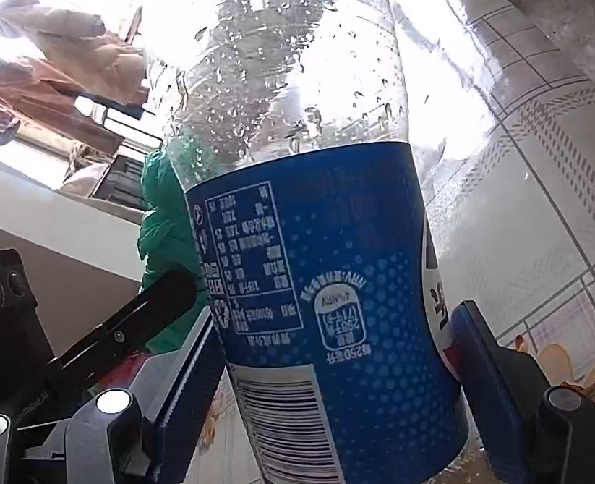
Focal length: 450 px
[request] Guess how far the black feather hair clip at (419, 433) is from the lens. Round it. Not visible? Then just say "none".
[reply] none
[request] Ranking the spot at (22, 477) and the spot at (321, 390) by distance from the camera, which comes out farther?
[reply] That would be the spot at (321, 390).
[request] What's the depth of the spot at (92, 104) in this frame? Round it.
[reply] The spot at (92, 104) sits about 93 inches away.
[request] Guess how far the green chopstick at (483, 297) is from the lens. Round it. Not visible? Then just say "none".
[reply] none
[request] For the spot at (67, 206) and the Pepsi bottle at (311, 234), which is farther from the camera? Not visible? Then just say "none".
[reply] The spot at (67, 206) is the farther one.
